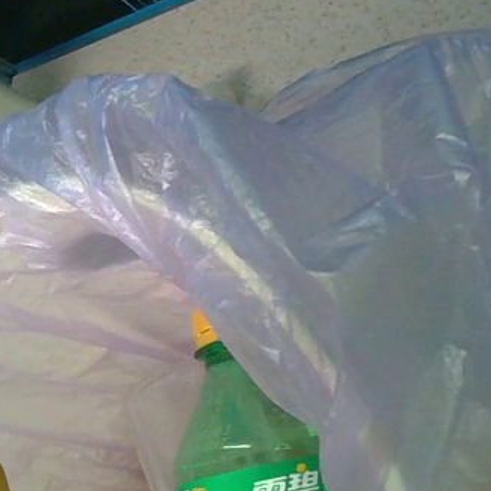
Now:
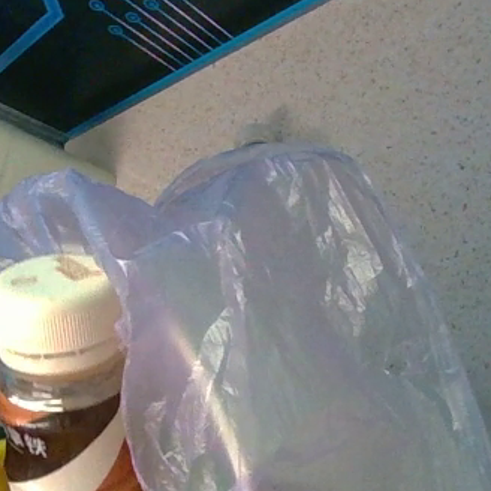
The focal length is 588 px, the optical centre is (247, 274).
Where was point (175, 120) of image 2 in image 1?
[133, 66]
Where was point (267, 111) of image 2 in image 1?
[230, 68]
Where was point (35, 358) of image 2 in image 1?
moved
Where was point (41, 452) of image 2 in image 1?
moved
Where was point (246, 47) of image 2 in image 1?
out of view
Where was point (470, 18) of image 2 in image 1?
out of view
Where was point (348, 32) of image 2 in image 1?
out of view
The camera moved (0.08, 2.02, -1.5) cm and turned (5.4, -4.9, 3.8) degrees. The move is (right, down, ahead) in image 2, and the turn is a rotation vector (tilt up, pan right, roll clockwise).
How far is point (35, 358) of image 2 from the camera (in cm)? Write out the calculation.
Match in image 1: it moved, so can't triangulate
Depth by eye ~ 13.5 cm
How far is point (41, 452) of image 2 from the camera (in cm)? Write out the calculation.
Match in image 1: it moved, so can't triangulate
Depth by eye ~ 13.4 cm
